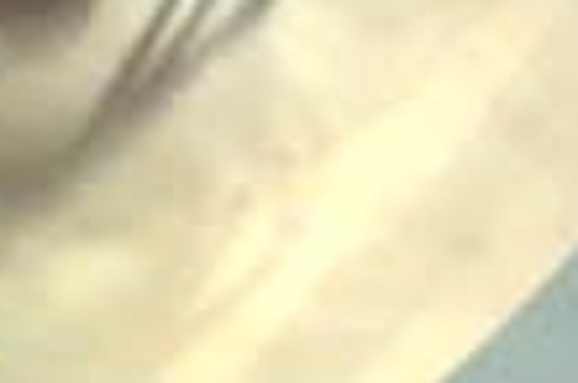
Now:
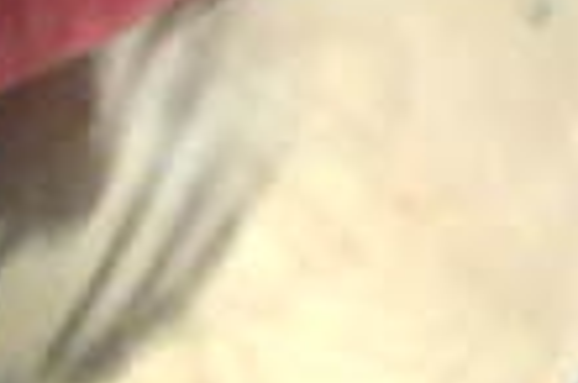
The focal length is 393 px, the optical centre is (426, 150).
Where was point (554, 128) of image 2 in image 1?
[481, 56]
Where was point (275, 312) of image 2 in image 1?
[187, 244]
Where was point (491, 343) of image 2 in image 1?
[421, 258]
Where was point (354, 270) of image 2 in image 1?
[254, 207]
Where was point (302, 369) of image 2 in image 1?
[225, 286]
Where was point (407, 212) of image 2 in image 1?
[299, 154]
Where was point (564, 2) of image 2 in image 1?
out of view
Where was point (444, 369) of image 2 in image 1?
[371, 281]
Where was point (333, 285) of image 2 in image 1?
[236, 220]
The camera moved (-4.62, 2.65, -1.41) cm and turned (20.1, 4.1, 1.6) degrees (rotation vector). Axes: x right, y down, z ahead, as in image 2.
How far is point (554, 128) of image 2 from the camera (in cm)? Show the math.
Match in image 1: (481, 56)
Lens distortion: small
With the camera's turn undone = (481, 56) rotated by (-20.1, -4.1, -1.6) degrees = (451, 195)
Disparity in x = 451 - 554 = -103 px
Pixels from centre = 451 - 426 = 25 px
Depth = (focal length * move right - pixels from centre * move ahead) / disparity = (393 * (-4.62) - 25 * (-1.41)) / (-103) = (-1815.66 - (-35.25)) / (-103) = -1780.41 / (-103) = 17.3 cm
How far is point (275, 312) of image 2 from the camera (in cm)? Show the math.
Match in image 1: (187, 244)
Lens distortion: too large to triangulate
Estimated depth ~ 11.7 cm
